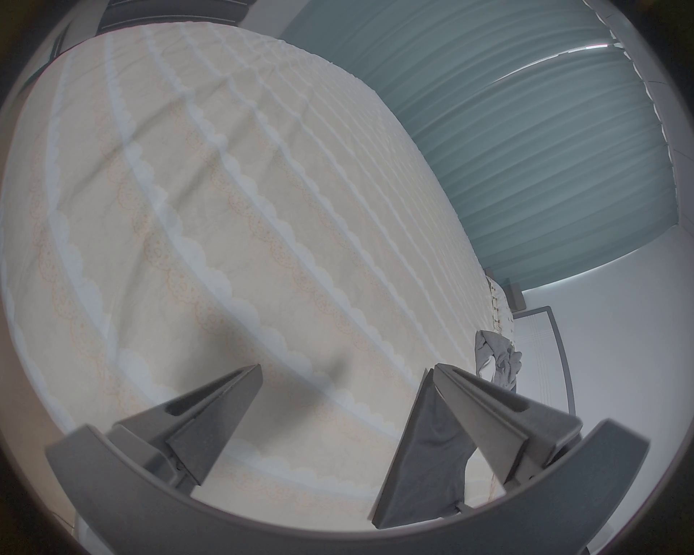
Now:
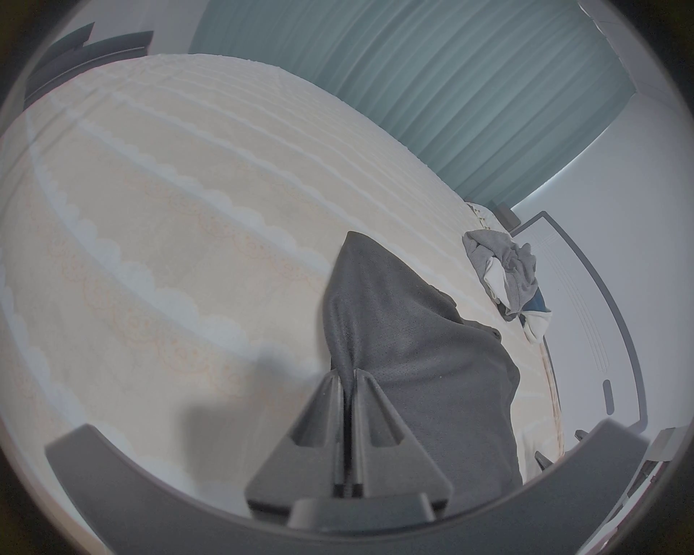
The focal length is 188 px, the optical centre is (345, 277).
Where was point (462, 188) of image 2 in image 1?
[488, 260]
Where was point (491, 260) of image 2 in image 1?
[490, 358]
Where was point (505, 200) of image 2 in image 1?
[520, 282]
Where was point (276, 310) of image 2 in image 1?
[403, 413]
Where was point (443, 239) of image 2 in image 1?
[465, 340]
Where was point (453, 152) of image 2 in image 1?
[493, 226]
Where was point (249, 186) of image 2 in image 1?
[397, 331]
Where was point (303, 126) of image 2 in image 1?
[412, 229]
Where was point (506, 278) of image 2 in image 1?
[494, 374]
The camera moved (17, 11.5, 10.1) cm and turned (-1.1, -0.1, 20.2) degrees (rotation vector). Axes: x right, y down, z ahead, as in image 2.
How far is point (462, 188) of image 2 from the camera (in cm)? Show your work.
Same point in image 1: (488, 260)
Lens distortion: too large to triangulate
Estimated depth ~ 130.4 cm
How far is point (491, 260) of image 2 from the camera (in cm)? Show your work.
Same point in image 1: (490, 358)
Lens distortion: too large to triangulate
Estimated depth ~ 37.7 cm
